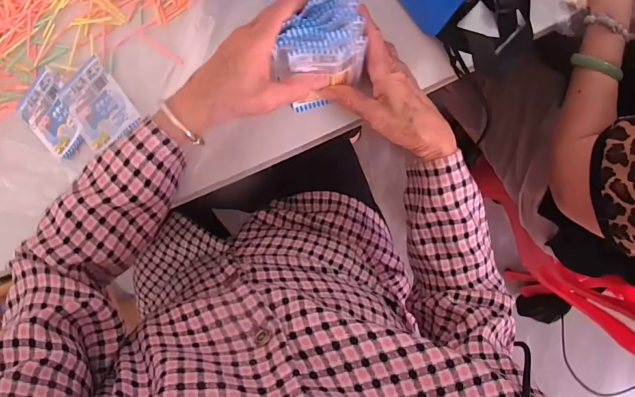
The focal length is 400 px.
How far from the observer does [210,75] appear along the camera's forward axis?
0.293 m

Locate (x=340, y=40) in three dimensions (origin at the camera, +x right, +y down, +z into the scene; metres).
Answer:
(0.021, -0.121, 0.294)

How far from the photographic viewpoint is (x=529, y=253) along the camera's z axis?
2.416ft

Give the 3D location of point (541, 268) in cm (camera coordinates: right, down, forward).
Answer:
(44.9, 15.3, 70.0)

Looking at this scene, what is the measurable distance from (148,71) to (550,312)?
107.2 centimetres

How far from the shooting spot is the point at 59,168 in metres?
0.354

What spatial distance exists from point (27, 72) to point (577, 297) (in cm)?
94.1

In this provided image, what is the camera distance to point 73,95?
37.3cm

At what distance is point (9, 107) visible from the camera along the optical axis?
1.206 ft

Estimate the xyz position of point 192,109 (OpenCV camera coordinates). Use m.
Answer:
(-0.096, -0.068, 0.293)

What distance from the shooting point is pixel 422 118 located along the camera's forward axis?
1.075 feet

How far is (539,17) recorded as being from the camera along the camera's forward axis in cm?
37.3

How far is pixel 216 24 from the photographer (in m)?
0.369

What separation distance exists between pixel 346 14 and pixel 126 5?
260 mm

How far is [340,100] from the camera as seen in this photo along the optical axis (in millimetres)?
344

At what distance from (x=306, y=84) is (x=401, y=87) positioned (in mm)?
81
